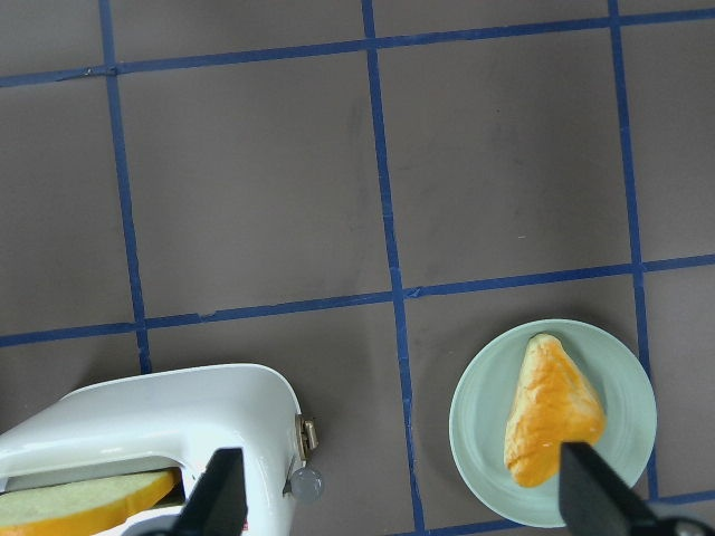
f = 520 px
Question: What distance separates point (528, 60) from the camera?
[a] 50.0 cm [b] 15.4 cm [c] 27.8 cm
Answer: a

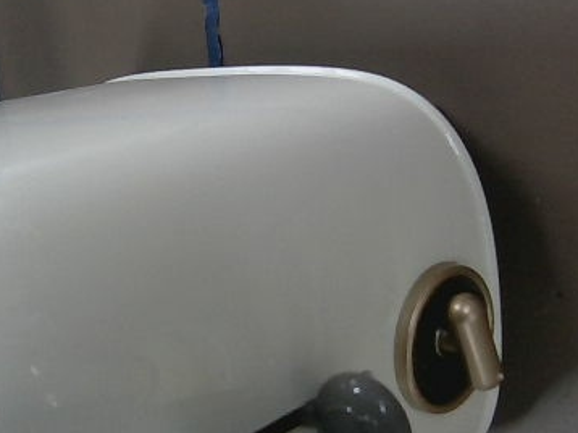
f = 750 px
Question: What distance separates point (230, 314) from the camera?
[a] 15.7 cm [b] 56.7 cm [c] 36.9 cm [d] 24.0 cm
Answer: a

